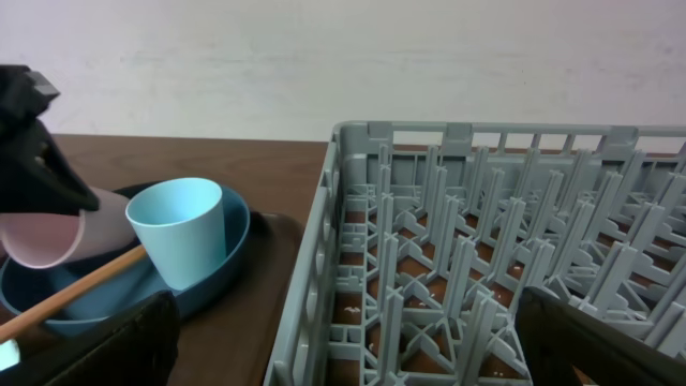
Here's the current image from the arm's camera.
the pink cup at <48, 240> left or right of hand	left
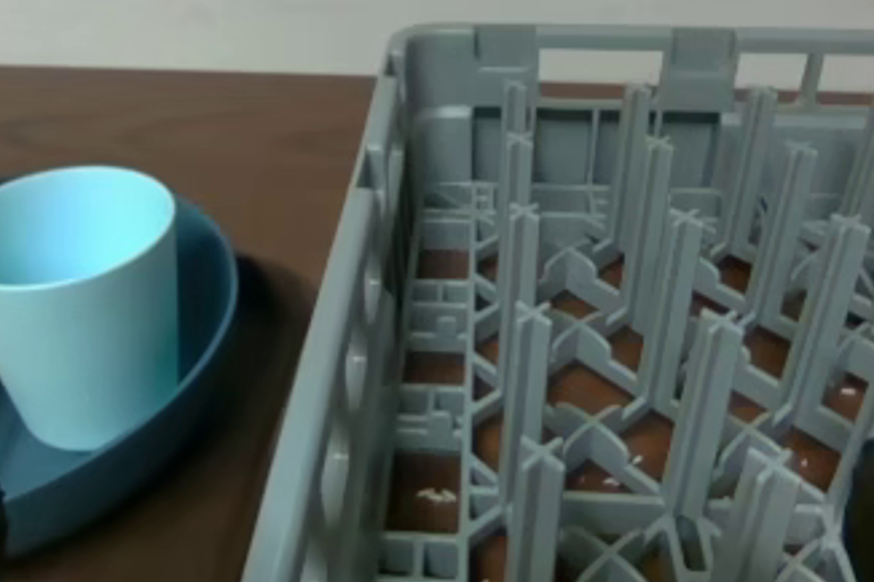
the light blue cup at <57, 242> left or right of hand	left
